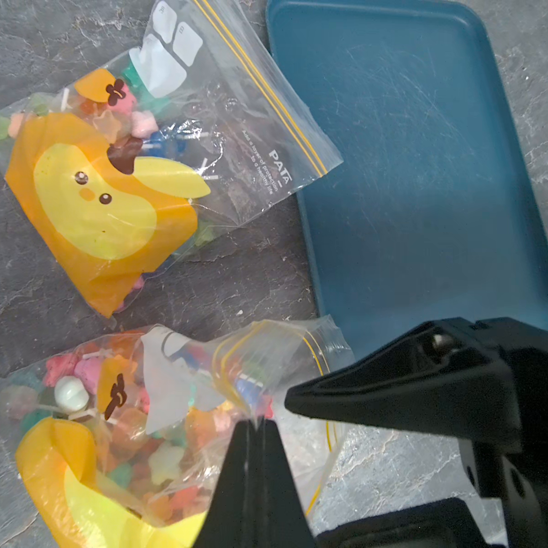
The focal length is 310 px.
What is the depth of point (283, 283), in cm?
26.0
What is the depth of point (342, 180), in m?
0.287
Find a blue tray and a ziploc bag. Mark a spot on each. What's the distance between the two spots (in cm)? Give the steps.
Blue tray: pixel (423, 229), depth ≈ 29.9 cm
Ziploc bag: pixel (143, 160), depth ≈ 20.5 cm
Offset across the image ≈ 24.2 cm
Depth offset = 29.9 - 20.5 = 9.4 cm
Distance = √(offset across the image² + depth offset²) = √(24.2² + 9.4²) = 26.0 cm
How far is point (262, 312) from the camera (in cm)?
25.1
